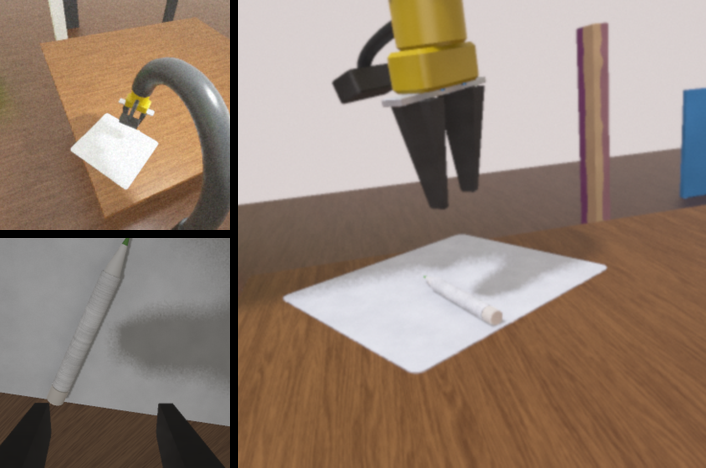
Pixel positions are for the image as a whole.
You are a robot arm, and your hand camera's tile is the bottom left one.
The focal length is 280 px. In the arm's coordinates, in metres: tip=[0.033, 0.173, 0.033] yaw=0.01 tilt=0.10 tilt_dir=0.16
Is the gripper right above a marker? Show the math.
Marker: pixel (88, 327)
Where the gripper would land: (91, 338)
Gap right in the image ≈ -0.003 m
Gap up in the image ≈ 0.010 m
Image right, in the arm's axes = (cos(yaw), sin(yaw)) = (cos(0.01), sin(0.01)) = (1.000, 0.010)
Image up, in the arm's axes = (-sin(yaw), cos(yaw)) = (-0.010, 1.000)
Move = gap right × image right + gap up × image up = -0.003 × (1.000, 0.010) + 0.010 × (-0.010, 1.000) = (-0.003, 0.010) m
New position = tip + move = (0.033, 0.173) + (-0.003, 0.010) = (0.030, 0.183) m
Length of the move = √((-0.003)² + 0.010²) = 0.010 m
Lined up (within 0.02 m)? 0.010 < 0.02, so yes
